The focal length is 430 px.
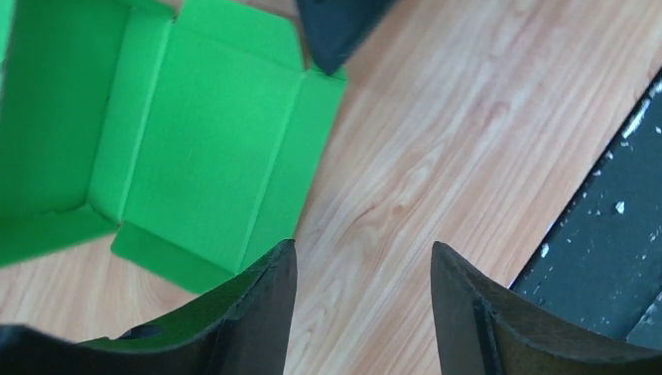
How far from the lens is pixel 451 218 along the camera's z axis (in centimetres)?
22.7

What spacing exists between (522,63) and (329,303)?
0.543ft

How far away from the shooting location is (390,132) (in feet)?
0.749

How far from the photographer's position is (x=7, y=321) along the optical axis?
0.933 ft

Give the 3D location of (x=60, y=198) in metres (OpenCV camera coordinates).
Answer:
(-0.146, 0.006, 0.243)

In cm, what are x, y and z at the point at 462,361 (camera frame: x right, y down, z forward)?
(3.1, 4.1, 9.7)

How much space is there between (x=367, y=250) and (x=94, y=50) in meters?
0.174

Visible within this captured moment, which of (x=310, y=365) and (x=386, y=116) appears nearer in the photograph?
(x=386, y=116)

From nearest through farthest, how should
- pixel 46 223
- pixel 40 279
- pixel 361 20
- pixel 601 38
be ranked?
pixel 361 20 < pixel 601 38 < pixel 46 223 < pixel 40 279

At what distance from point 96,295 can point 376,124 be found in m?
0.199

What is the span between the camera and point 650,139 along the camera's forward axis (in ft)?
0.663

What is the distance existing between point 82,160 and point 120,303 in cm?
8.8

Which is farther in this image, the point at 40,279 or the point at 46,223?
the point at 40,279

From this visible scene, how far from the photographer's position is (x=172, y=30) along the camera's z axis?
0.234m

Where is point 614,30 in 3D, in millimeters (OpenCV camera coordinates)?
(141, -78, 203)

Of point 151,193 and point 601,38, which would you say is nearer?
point 601,38

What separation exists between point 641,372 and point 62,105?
0.252 metres

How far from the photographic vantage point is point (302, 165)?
0.229 metres

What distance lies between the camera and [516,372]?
0.062m

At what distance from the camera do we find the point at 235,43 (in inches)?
8.81

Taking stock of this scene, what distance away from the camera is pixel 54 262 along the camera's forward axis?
27.4 centimetres

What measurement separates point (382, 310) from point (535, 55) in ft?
0.518

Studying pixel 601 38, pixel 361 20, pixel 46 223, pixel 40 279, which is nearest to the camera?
pixel 361 20
